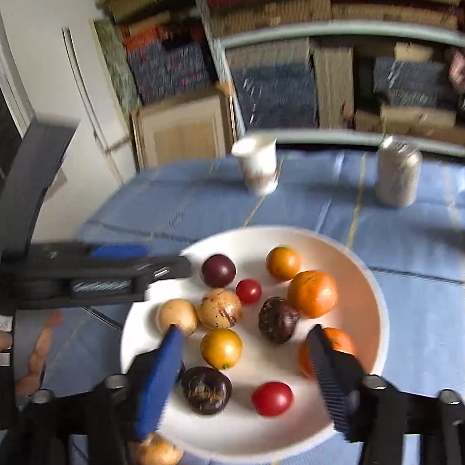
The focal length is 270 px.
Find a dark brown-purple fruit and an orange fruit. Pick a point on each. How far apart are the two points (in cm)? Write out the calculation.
Dark brown-purple fruit: pixel (278, 319), depth ≈ 22.9 cm
Orange fruit: pixel (312, 294), depth ≈ 23.3 cm
Gap in the image plane ≈ 3.7 cm
Depth gap = 23.3 − 22.9 = 0.4 cm
Total distance = √(gap in the image plane² + depth gap²) = √(3.7² + 0.4²) = 3.7 cm
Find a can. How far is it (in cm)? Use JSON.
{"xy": [399, 161], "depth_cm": 30.1}
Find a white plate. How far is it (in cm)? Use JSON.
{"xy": [236, 436], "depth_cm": 18.4}
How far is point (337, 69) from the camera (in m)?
0.900
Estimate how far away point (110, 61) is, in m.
1.073
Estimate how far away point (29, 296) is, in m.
0.096
